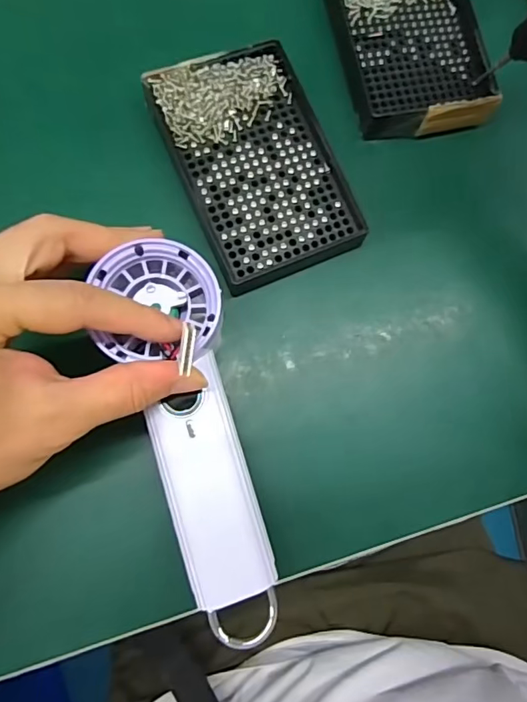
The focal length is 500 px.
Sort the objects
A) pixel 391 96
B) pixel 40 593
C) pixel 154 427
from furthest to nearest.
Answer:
pixel 391 96
pixel 40 593
pixel 154 427

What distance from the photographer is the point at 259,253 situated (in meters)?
0.292

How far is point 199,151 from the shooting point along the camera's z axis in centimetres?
29.9

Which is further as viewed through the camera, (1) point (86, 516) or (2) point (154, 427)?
(1) point (86, 516)

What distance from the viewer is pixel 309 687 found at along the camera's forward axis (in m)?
0.336

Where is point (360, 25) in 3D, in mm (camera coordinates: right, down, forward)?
(64, -212, 318)

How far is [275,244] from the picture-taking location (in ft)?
0.962

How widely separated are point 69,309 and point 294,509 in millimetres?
158

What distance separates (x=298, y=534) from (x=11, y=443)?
151mm

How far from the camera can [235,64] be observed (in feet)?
0.994

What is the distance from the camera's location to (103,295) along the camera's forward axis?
0.211 m

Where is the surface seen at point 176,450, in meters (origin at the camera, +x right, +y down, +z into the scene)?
(-0.041, 0.048, 0.245)

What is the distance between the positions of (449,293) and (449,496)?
126 mm

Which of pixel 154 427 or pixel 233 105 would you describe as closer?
pixel 154 427

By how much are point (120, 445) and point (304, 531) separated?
0.116 metres

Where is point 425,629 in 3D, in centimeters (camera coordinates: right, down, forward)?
(13.0, 22.2, 39.5)

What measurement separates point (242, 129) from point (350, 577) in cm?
34.8

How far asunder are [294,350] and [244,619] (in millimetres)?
248

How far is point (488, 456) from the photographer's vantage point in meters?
0.298

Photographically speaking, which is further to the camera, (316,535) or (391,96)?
(391,96)

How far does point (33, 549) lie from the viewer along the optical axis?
0.279 metres

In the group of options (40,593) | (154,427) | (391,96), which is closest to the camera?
(154,427)

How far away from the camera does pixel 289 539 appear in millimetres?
271
